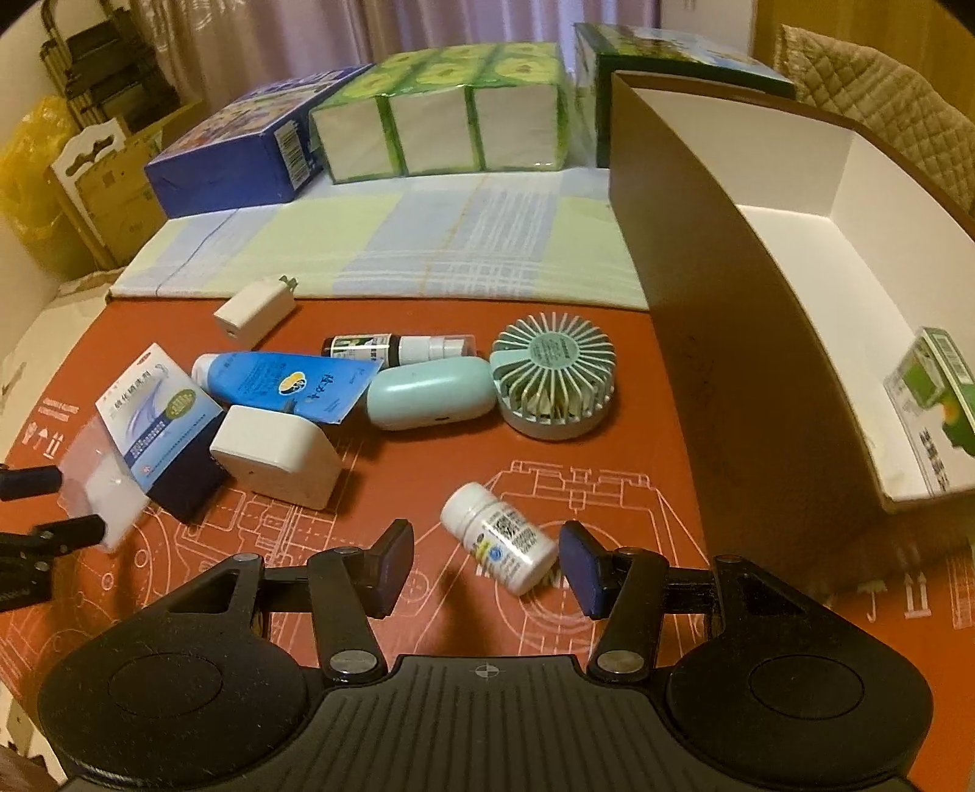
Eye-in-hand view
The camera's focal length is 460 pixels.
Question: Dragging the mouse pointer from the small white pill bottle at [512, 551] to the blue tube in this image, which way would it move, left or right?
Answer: left

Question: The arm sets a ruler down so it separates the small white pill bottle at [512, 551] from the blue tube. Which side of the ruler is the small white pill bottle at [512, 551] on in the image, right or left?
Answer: right

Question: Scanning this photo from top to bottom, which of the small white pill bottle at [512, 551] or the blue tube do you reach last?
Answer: the small white pill bottle

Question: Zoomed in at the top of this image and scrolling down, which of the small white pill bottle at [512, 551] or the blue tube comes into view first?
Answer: the blue tube

